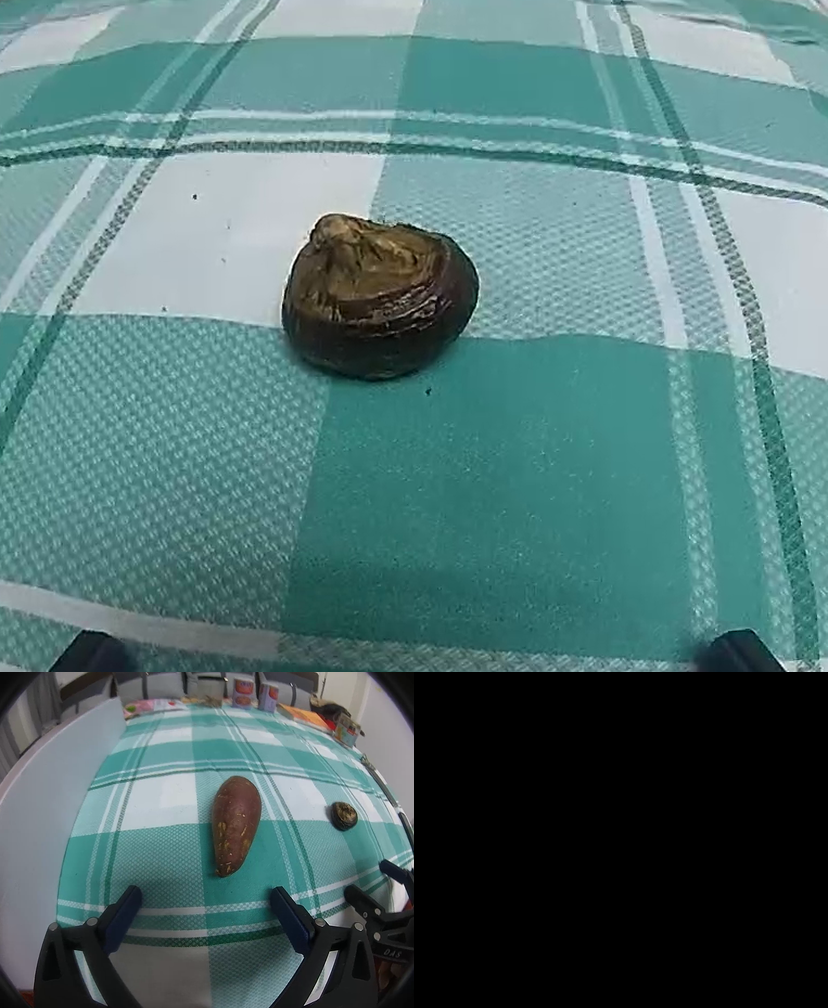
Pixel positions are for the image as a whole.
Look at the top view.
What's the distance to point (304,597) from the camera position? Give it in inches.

I'd say 4.3 in.

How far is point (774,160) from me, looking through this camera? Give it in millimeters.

Close to 213 mm.

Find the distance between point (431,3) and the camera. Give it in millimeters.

302 mm.

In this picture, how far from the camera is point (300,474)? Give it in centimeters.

Roughly 12.6 cm from the viewpoint.

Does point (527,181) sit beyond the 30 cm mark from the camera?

no

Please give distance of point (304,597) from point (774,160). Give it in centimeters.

Around 21.4 cm, point to point.

